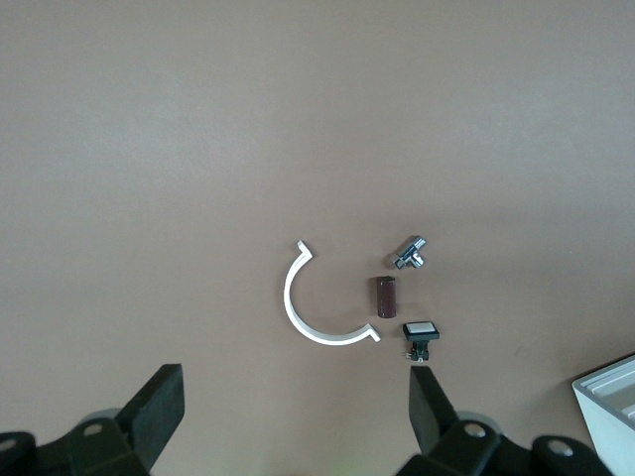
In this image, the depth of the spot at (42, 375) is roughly 61.8 cm.
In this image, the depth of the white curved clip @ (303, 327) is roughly 60.2 cm.
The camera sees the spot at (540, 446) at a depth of 9.9 cm.
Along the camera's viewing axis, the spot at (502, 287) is 62.3 cm out.
